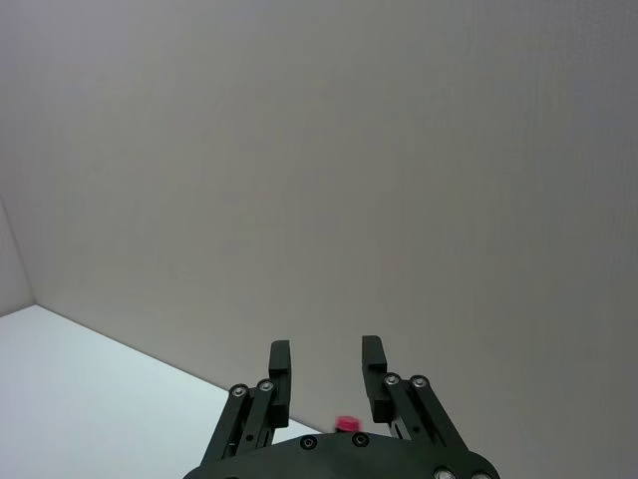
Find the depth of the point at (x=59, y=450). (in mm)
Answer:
Around 418 mm.
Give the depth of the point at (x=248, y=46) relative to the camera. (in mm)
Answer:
Around 312 mm.
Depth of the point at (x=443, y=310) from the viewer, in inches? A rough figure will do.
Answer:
Around 11 in.
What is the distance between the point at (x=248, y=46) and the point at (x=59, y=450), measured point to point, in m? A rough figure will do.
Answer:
Around 0.45 m.
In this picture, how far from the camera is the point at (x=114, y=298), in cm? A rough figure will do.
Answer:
Around 57 cm.
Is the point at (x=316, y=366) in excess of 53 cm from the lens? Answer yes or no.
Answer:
No.
